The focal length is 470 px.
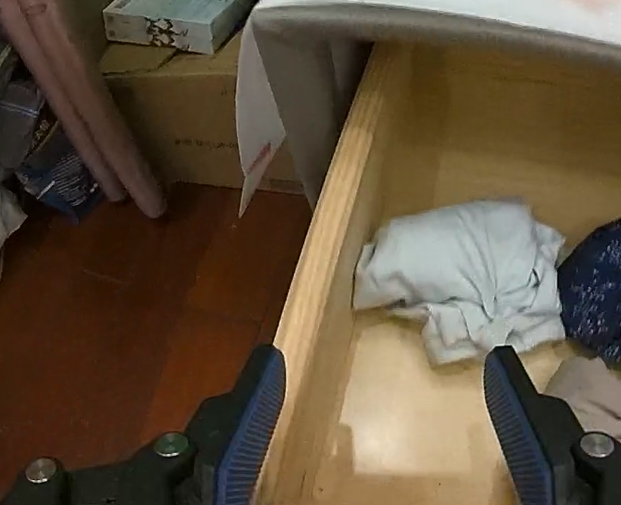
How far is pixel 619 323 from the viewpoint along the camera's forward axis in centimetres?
17.8

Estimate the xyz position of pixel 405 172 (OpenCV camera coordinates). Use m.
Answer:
(0.058, -0.049, 0.278)

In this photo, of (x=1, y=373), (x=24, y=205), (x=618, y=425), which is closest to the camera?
(x=618, y=425)

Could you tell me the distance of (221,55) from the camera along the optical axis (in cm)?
50.1

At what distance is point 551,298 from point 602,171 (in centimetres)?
12.0

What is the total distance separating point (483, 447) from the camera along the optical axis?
0.202 meters

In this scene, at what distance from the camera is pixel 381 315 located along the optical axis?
0.795ft

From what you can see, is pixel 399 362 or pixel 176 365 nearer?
pixel 399 362

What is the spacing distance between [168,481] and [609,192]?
28.4cm

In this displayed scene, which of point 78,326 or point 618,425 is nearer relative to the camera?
point 618,425

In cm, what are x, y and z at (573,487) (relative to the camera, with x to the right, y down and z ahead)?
(4.3, 4.2, 6.3)

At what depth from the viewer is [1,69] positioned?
469 millimetres

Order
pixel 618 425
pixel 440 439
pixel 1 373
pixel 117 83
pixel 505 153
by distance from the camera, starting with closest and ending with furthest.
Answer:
pixel 618 425 < pixel 440 439 < pixel 505 153 < pixel 117 83 < pixel 1 373

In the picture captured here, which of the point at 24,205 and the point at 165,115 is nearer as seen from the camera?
the point at 165,115

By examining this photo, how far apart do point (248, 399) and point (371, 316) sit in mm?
155

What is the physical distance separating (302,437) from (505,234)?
0.429 ft

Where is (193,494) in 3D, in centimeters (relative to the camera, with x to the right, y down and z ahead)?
(-2.2, 4.1, 7.1)

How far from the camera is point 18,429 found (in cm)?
57.7

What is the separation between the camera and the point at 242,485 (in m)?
0.082

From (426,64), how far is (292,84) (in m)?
0.135

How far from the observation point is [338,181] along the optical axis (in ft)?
0.648

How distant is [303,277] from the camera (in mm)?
179

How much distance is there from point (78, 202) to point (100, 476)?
735mm
